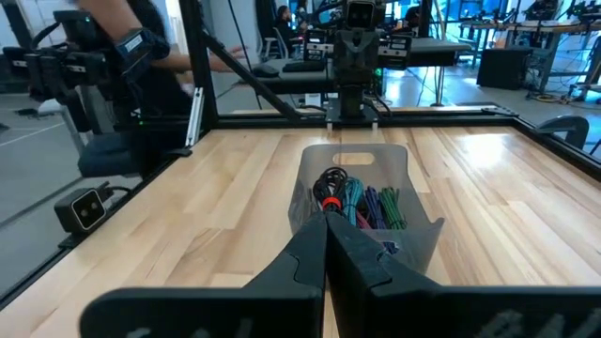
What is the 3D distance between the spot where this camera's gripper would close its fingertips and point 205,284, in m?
0.259

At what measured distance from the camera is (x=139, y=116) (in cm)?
84.0

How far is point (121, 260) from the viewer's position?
360 millimetres

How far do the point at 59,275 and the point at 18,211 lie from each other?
2.402m

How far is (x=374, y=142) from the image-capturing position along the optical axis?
25.93 inches

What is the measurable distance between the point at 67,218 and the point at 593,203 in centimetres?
70.0

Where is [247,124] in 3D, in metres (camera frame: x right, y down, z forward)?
(-0.129, -0.122, 0.791)

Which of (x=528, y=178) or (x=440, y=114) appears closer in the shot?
(x=528, y=178)

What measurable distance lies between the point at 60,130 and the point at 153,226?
4.290m

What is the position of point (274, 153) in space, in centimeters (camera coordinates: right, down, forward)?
(-4.6, -3.8, 63.0)

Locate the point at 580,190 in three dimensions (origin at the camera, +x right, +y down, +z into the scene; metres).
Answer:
(0.417, 0.027, 0.446)

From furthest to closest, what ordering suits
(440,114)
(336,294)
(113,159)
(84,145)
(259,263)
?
1. (84,145)
2. (113,159)
3. (440,114)
4. (259,263)
5. (336,294)

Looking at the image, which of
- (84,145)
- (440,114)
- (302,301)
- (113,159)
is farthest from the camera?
(84,145)

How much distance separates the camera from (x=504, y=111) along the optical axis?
2.466ft

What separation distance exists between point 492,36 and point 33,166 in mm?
6234

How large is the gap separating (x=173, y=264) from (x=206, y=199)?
0.142 metres

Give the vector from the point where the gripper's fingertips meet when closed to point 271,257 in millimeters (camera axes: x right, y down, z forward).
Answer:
(-40, 81, 245)

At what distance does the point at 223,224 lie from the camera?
1.368 ft

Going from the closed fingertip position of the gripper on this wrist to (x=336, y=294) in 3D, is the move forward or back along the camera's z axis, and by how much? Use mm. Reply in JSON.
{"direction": "back", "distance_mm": 23}

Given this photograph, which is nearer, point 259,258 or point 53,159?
point 259,258

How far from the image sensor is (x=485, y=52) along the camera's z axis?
4.599 metres

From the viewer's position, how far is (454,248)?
0.351m

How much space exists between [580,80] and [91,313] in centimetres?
590.8

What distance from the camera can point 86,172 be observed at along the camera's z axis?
143.5cm

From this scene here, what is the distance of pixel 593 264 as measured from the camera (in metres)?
0.319

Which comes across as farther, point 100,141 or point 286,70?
point 100,141

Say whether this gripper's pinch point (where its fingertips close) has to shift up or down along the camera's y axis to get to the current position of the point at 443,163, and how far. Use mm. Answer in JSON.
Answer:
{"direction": "up", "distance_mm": 33}
